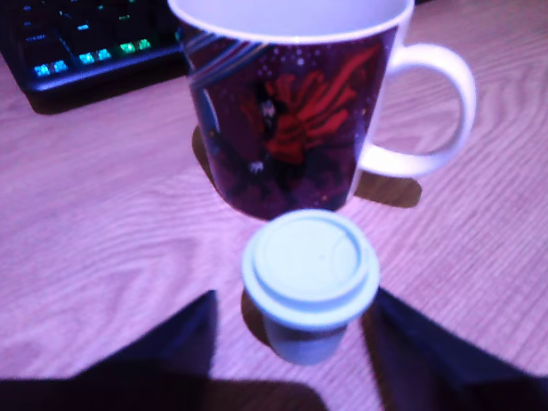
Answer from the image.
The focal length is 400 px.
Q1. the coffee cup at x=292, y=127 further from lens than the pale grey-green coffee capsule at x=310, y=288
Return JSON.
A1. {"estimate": true}

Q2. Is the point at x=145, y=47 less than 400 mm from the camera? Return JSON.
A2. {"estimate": true}

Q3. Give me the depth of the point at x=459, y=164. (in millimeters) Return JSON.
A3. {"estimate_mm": 198}

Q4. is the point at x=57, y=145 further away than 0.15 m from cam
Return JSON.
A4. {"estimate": true}

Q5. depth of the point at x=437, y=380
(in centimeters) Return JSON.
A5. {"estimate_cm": 8.0}

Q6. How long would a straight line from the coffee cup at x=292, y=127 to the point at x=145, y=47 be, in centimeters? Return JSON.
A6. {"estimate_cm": 14.7}

